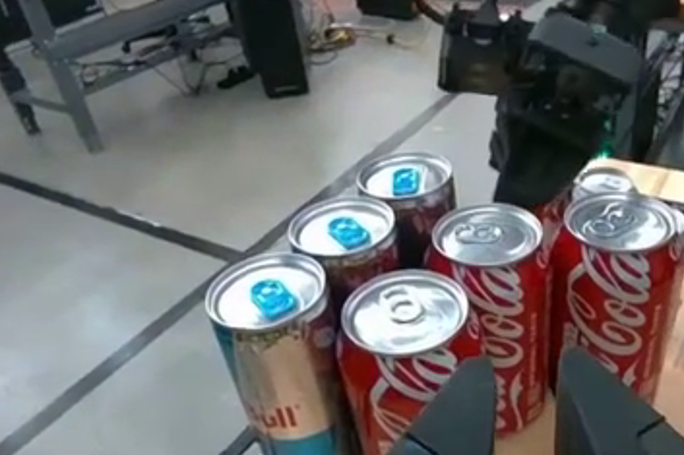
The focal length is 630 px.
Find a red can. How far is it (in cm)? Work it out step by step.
Position in the image: (407, 337)
Endpoints: (348, 395), (455, 283)
Apparent span = sqrt((455 - 348)^2 + (395 - 283)^2) = 155 px
True span ≈ 6.7 cm
Distance from the camera = focal length * true span / apparent span = 630 * 6.7 / 155 = 27.2 cm
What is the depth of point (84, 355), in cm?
194.0
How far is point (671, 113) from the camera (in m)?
2.501
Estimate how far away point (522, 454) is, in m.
0.352
